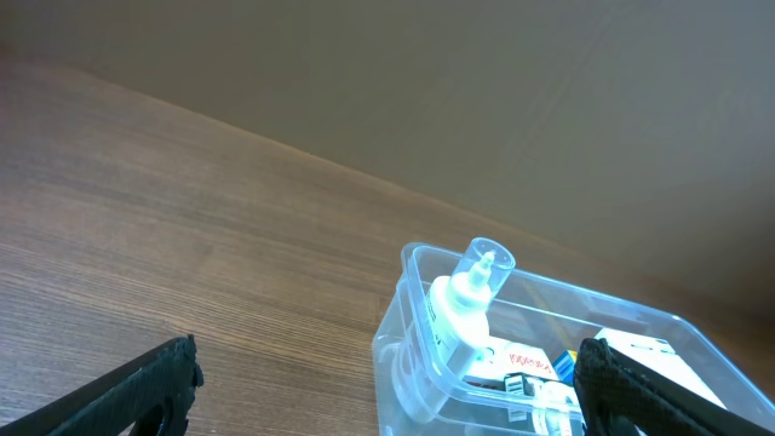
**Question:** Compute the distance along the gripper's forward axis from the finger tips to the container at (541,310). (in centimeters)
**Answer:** Around 22 centimeters to go.

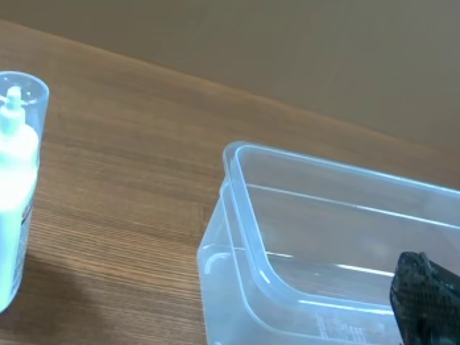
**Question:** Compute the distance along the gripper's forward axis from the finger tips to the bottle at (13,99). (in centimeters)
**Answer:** Around 11 centimeters to go.

